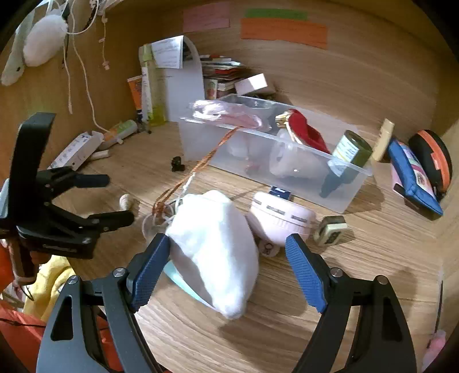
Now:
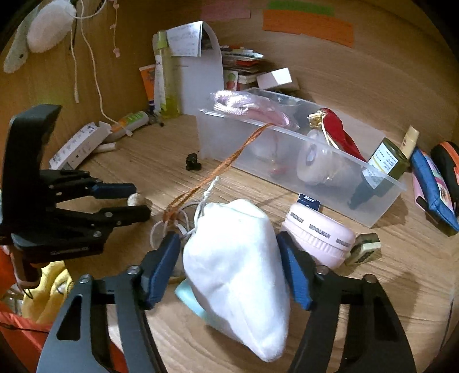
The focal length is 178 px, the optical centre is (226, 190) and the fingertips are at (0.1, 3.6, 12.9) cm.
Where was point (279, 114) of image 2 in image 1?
[251, 118]
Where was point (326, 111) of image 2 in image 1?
[292, 111]
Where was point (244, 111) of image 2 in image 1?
[217, 117]
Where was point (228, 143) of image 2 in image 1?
[207, 146]
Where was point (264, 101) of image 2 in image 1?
[235, 107]
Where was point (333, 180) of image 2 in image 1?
[301, 172]
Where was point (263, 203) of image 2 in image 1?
[238, 196]
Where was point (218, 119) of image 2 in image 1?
[197, 125]
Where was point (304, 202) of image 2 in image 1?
[275, 193]
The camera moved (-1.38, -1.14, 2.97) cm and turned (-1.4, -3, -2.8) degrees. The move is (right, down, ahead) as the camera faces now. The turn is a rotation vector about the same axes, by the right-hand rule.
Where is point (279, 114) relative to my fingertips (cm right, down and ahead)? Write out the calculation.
In image 1: (251, 118)
Lens distortion: too large to triangulate
Depth ≈ 20.0 cm
Right of the camera ≈ 6.6 cm
Down from the camera ≈ -9.5 cm
From the fingertips = (right, down, depth) − fingertips = (6.6, -9.5, 20.0) − (0.1, 3.6, 12.9) = (6.5, -13.1, 7.1) cm
Between the fingers? no
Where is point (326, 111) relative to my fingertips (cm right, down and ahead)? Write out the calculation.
In image 1: (292, 111)
Lens distortion: too large to triangulate
Depth ≈ 16.0 cm
Right of the camera ≈ 11.1 cm
Down from the camera ≈ -8.8 cm
From the fingertips = (right, down, depth) − fingertips = (11.1, -8.8, 16.0) − (0.1, 3.6, 12.9) = (11.0, -12.4, 3.1) cm
Between the fingers? no
